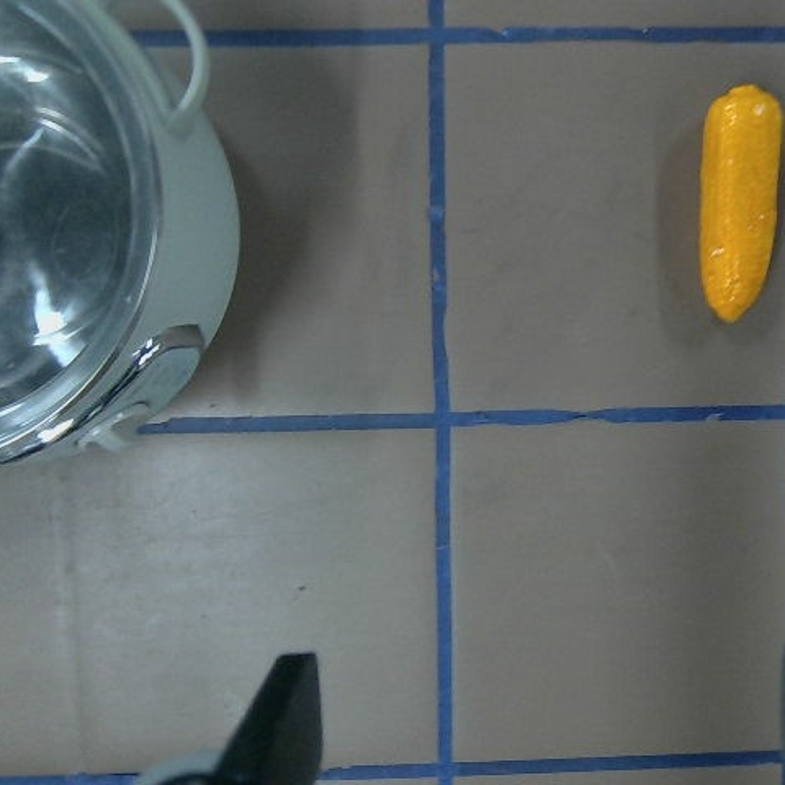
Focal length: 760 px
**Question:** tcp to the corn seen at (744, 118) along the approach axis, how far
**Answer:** To be level with the corn seen at (744, 118), the gripper must still advance 299 mm.

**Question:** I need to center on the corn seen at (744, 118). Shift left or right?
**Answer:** To line up with the corn seen at (744, 118), the gripper must shift right.

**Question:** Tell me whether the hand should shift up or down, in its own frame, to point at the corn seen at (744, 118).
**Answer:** To aim directly at the corn seen at (744, 118), the end effector must shift, in its own frame, up.

